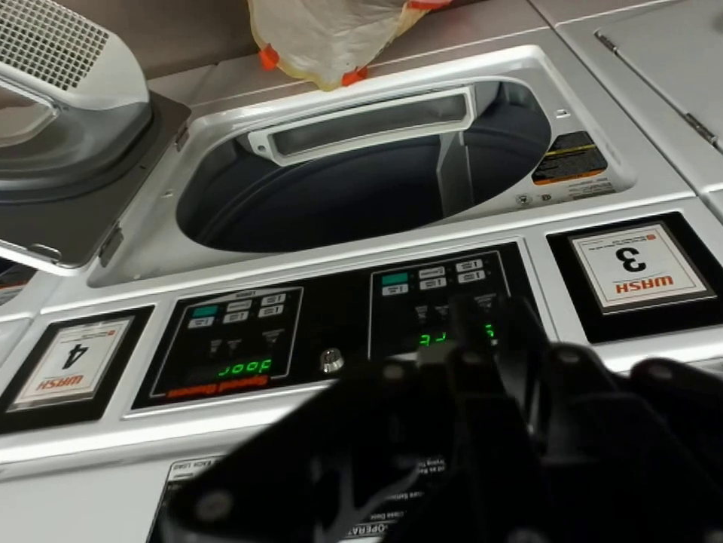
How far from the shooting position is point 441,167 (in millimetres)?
1105

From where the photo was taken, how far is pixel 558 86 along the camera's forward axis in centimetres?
78.5

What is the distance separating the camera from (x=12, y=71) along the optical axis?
79.2 centimetres

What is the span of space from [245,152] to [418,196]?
1.251 ft

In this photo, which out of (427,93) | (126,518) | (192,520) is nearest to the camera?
(192,520)

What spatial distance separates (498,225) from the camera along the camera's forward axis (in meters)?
0.53

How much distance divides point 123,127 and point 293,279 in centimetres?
45.7

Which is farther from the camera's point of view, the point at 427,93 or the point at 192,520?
the point at 427,93

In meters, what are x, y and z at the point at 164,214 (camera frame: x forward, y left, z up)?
(0.775, 0.270, 0.078)

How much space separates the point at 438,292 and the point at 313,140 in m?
0.63

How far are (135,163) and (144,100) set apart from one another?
148 mm

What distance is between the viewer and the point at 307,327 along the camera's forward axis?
48.8 centimetres

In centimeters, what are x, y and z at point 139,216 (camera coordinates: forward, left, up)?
(76.7, 30.1, 7.5)

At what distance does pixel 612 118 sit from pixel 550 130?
0.10 metres

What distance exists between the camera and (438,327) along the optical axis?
17.82 inches

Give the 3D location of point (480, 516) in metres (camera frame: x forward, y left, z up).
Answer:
(0.074, -0.016, -0.033)

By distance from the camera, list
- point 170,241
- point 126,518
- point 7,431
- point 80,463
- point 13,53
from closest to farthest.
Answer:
1. point 126,518
2. point 80,463
3. point 7,431
4. point 170,241
5. point 13,53

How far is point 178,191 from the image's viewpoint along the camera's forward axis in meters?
0.83

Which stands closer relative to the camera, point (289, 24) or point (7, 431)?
point (7, 431)

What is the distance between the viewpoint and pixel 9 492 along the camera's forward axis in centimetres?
43.0

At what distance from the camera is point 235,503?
0.09 meters

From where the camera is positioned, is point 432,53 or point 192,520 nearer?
point 192,520

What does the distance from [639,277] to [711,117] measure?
27.7 cm
